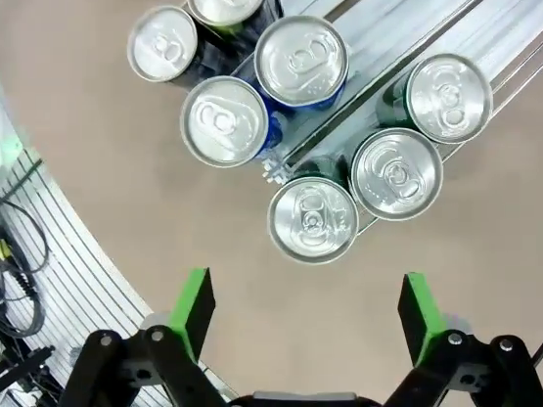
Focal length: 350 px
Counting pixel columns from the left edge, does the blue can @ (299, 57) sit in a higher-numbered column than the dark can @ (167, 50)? yes
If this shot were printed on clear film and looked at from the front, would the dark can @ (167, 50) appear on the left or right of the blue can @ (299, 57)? left
